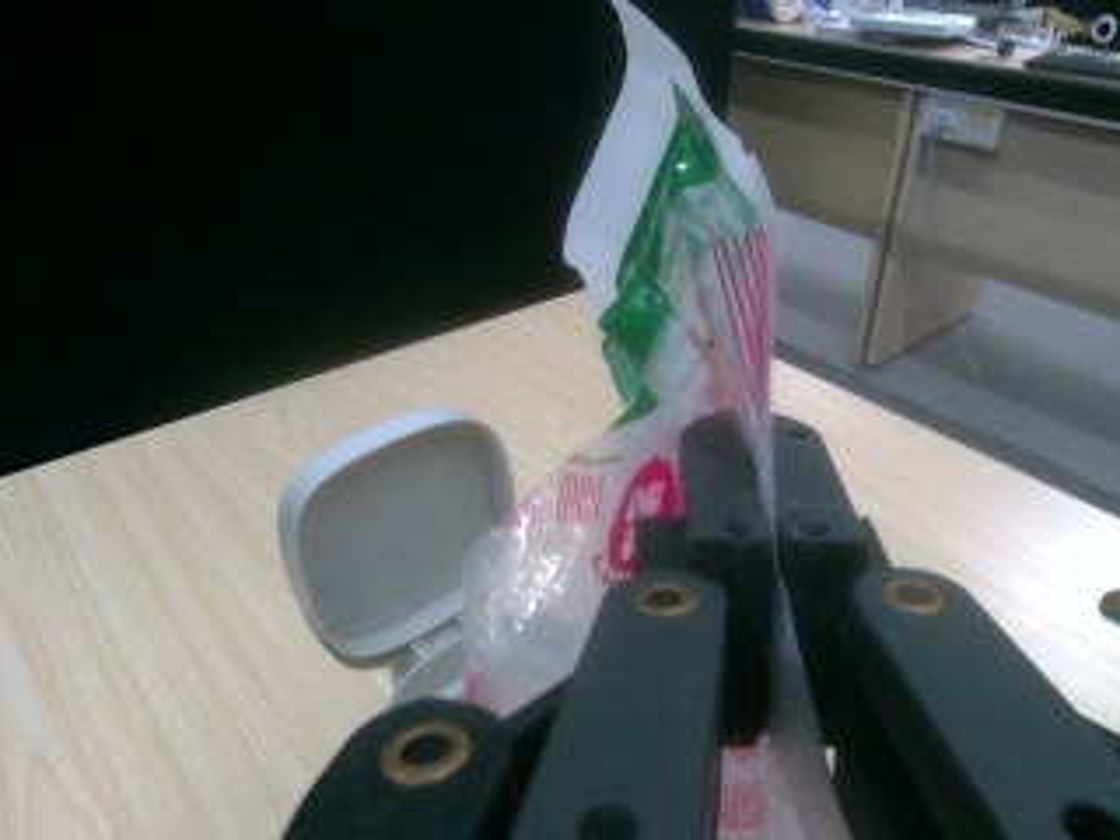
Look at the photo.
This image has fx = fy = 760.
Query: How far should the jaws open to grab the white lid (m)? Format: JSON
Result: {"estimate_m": 0.074}
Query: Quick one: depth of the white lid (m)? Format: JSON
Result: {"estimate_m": 0.233}
